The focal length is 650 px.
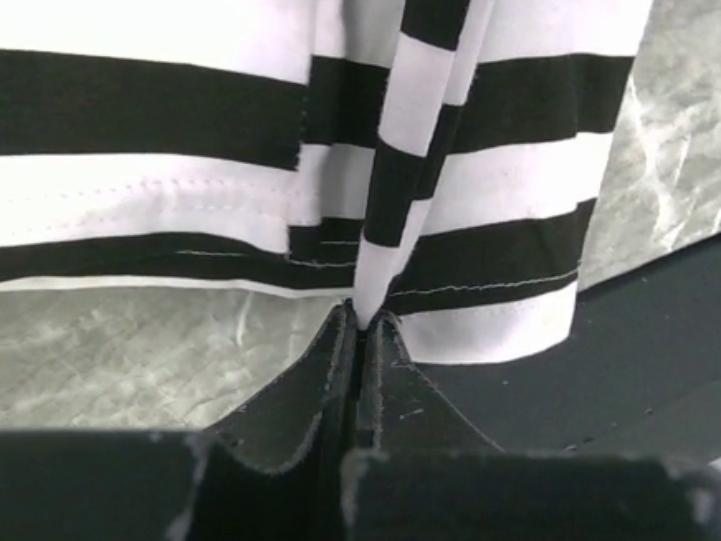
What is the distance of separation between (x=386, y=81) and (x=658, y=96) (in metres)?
0.085

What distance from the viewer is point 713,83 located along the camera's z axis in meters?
0.184

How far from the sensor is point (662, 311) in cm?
22.3

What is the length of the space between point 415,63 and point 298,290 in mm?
68

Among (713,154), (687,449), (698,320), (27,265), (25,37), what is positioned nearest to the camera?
(25,37)

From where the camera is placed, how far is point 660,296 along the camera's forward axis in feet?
0.722

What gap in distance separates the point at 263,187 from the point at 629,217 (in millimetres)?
117

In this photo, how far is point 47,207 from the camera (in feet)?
0.472

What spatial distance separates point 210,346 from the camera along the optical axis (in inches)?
7.00

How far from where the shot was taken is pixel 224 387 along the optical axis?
0.610 ft

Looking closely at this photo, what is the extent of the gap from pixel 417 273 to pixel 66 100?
0.094m

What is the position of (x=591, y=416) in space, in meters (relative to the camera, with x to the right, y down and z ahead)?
(0.086, 0.054, 0.237)

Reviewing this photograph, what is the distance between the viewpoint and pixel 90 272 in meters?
0.154

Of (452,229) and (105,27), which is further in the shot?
(452,229)

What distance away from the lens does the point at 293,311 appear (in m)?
0.180

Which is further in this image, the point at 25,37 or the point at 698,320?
the point at 698,320

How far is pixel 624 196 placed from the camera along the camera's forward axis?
195 millimetres

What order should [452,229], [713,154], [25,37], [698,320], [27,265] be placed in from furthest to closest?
[698,320], [713,154], [452,229], [27,265], [25,37]

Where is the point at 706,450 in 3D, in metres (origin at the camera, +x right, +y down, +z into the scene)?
(0.150, 0.078, 0.274)

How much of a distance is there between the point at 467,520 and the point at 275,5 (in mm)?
126

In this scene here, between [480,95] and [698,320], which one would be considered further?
[698,320]

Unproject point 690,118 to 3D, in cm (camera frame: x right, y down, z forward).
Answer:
(9.9, -4.6, 18.8)
